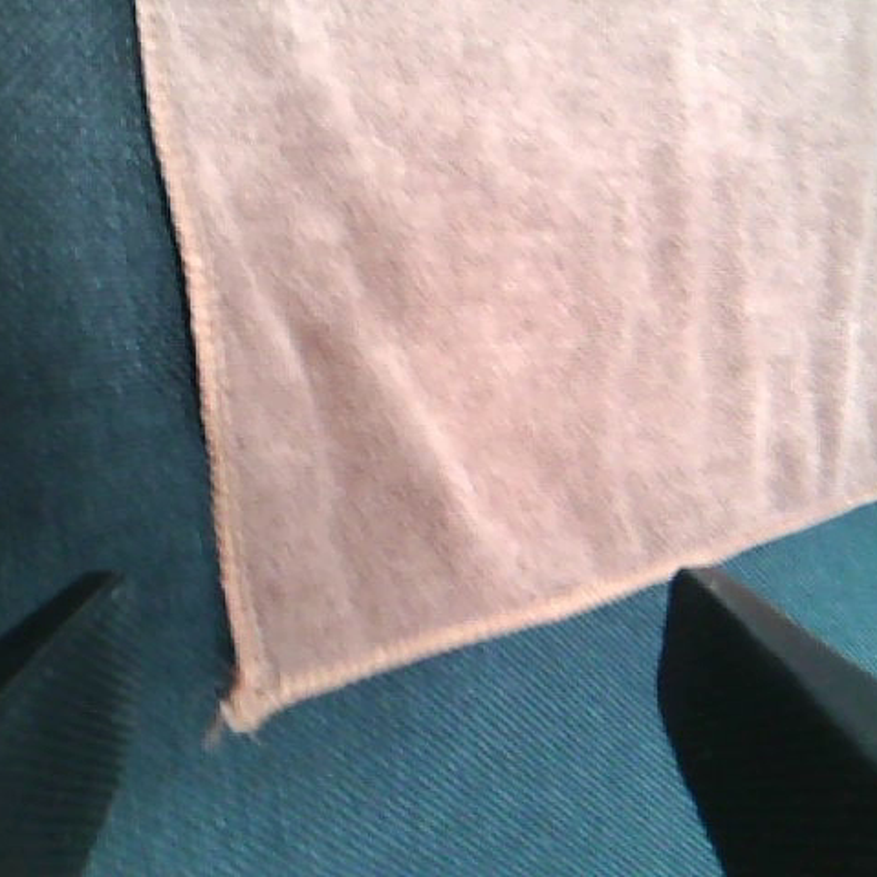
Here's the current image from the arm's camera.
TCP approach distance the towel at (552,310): 10 centimeters
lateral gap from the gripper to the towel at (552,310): right 4 centimeters
